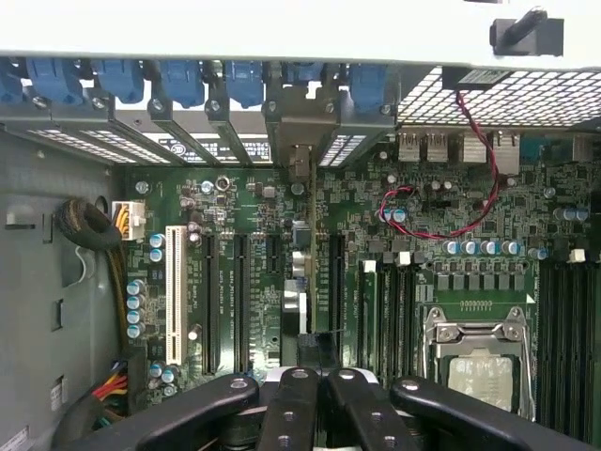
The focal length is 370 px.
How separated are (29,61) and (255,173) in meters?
0.140

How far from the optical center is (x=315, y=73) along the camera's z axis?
12.5cm

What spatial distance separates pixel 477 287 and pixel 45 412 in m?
0.250

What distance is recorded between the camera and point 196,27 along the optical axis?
8.9cm

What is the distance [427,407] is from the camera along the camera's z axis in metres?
0.093

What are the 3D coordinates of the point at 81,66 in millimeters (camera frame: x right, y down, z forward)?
(-73, -55, 122)

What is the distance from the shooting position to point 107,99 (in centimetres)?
12.8

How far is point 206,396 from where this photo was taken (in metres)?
0.094

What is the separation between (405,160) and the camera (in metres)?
0.228

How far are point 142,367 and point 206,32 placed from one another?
8.27 inches

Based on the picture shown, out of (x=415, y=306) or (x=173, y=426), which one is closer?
(x=173, y=426)

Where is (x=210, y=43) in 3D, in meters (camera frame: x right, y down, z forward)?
(-0.022, -0.045, 0.089)

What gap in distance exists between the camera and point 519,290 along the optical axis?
248mm

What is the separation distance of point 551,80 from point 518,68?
0.204 ft

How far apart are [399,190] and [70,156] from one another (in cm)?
18.6

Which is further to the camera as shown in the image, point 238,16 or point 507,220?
point 507,220

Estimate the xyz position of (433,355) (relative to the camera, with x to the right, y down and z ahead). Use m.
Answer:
(0.088, 0.083, 0.243)

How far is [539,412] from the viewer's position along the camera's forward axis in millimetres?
250

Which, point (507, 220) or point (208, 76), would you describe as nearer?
point (208, 76)

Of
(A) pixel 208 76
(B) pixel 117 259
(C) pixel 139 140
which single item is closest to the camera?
(A) pixel 208 76

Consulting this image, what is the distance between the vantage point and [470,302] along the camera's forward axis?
0.808ft

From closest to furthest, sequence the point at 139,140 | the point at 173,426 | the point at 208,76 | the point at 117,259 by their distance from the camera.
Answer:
the point at 173,426 → the point at 208,76 → the point at 139,140 → the point at 117,259

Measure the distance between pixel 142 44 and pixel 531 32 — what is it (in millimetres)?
98
